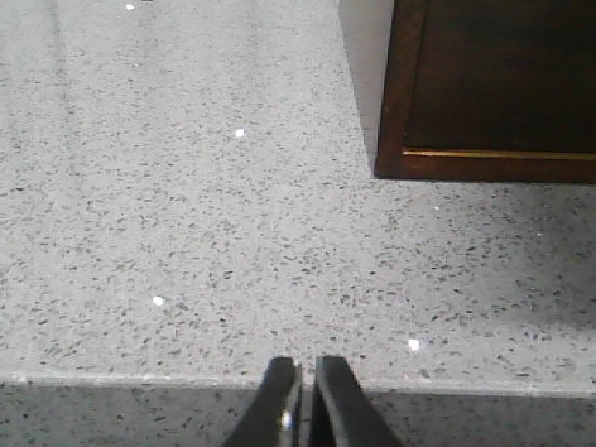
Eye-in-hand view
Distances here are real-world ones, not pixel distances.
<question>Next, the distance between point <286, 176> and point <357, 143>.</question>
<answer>2.0 inches</answer>
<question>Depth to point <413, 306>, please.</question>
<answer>8.5 inches</answer>
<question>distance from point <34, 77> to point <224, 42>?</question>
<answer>5.1 inches</answer>
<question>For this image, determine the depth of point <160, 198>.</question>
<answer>10.6 inches</answer>
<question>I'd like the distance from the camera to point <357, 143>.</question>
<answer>12.5 inches</answer>
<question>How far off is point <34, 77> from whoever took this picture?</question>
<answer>14.7 inches</answer>
